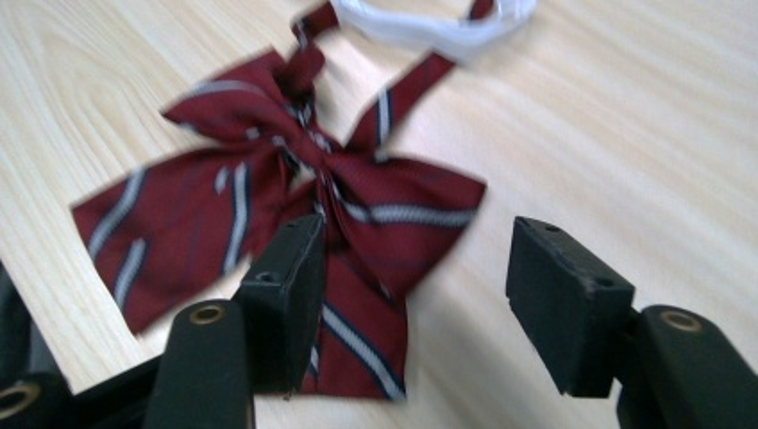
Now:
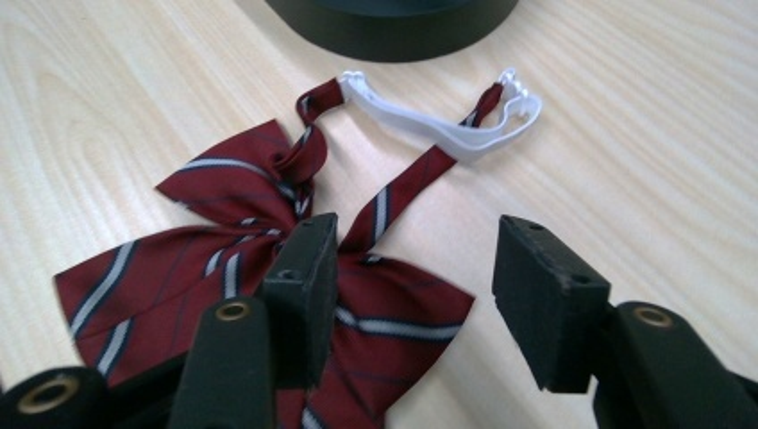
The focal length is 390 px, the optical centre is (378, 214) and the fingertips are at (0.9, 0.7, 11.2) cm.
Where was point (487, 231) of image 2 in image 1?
[494, 128]
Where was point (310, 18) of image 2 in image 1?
out of view
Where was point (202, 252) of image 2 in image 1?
[211, 172]
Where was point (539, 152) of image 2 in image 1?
[538, 48]
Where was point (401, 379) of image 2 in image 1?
[420, 261]
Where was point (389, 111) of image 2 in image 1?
[383, 21]
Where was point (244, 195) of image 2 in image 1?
[246, 113]
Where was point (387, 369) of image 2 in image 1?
[404, 253]
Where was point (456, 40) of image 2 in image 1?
out of view
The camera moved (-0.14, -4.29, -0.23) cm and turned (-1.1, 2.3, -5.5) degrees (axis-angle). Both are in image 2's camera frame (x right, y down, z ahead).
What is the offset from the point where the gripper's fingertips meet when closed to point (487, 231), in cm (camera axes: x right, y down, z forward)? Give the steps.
Same point in image 1: (494, 128)
Lens distortion: small
Without the rotation = (494, 128) rotated by (1.1, -2.3, 5.5) degrees = (486, 132)
Disparity in y = 132 - 231 = -99 px
Pixels from centre = 132 - 214 = -82 px
Depth = (focal length * move down - pixels from centre * move ahead) / disparity = (390 * (-4.29) - (-82) * (-0.23)) / (-99) = (-1673.1 - 18.86) / (-99) = -1691.96 / (-99) = 17.1 cm
Right of the camera = (x - centre x) * depth / focal length = (487 - 378) * 17.1 / 390 = 4.8 cm
Down from the camera = (y - centre y) * depth / focal length = (231 - 214) * 17.1 / 390 = 0.7 cm
Offset = (right, down, depth) - fingertips = (4.8, 0.7, 17.1) - (0.9, 0.7, 11.2) = (3.9, 0.0, 5.9) cm
Between the fingers? no
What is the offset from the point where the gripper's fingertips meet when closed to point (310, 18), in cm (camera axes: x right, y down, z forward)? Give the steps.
Same point in image 1: out of view, so can't triangulate
Estimated depth: about 18.7 cm
Right of the camera = (x - centre x) * depth / focal length = (310 - 378) * 18.7 / 390 = -3.3 cm
Down from the camera = (y - centre y) * depth / focal length = (18 - 214) * 18.7 / 390 = -9.4 cm
Offset = (right, down, depth) - fingertips = (-3.3, -9.4, 18.7) - (0.9, 0.7, 11.2) = (-4.2, -10.1, 7.5) cm
Between the fingers? no
